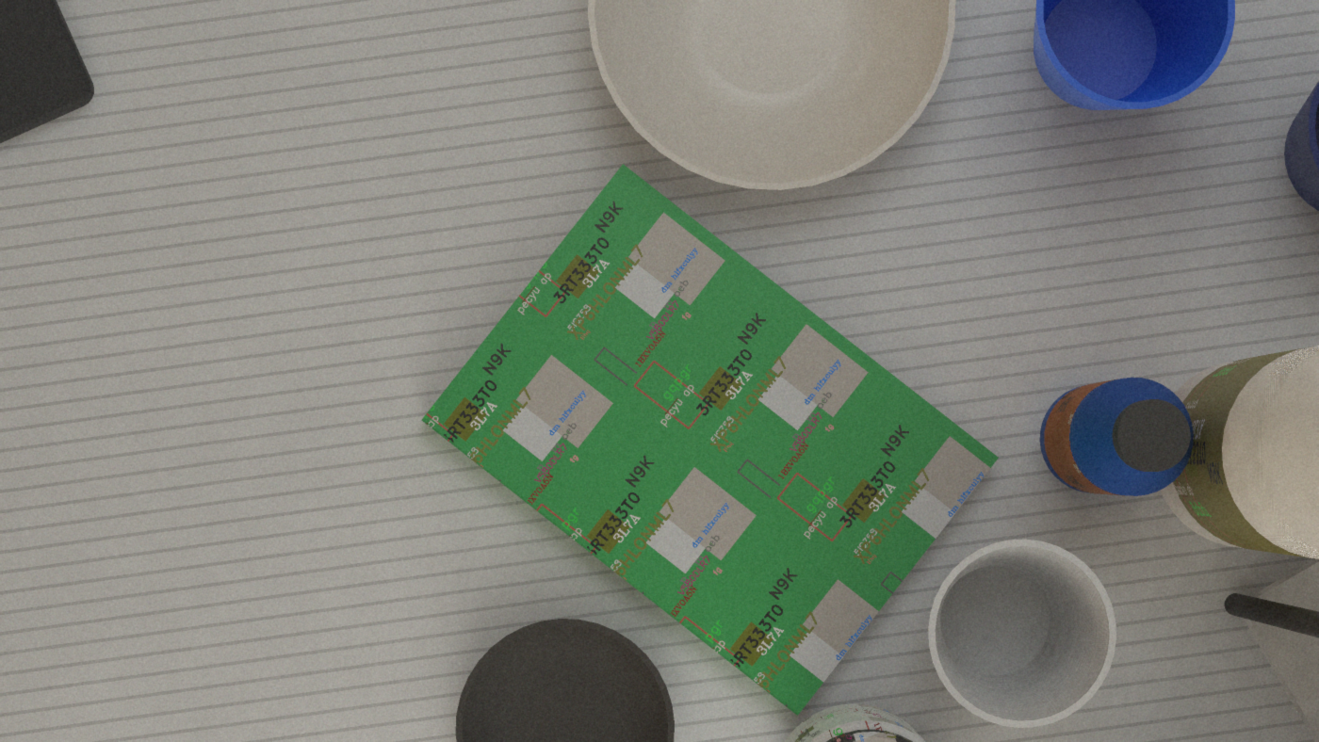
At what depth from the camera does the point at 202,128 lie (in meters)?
1.26

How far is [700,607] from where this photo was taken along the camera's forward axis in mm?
1238

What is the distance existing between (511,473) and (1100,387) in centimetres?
27.5

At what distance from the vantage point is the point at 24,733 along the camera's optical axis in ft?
4.11

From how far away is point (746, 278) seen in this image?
1.24 m

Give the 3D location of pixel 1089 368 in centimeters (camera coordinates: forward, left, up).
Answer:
(125.9, -20.1, 0.1)

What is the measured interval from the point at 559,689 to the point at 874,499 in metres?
0.17

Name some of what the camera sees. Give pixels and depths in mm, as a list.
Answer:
- book [709, 439]: 1241 mm
- bottle [1117, 437]: 1106 mm

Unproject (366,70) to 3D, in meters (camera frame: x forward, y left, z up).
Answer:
(1.263, 0.137, 0.141)

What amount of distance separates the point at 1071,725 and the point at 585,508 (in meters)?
0.25

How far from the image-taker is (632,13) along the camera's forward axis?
1.25 m

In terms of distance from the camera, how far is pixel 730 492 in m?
1.24

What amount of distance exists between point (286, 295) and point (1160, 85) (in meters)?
0.41

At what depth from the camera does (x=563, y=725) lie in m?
1.25

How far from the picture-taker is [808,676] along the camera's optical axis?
123.7 centimetres
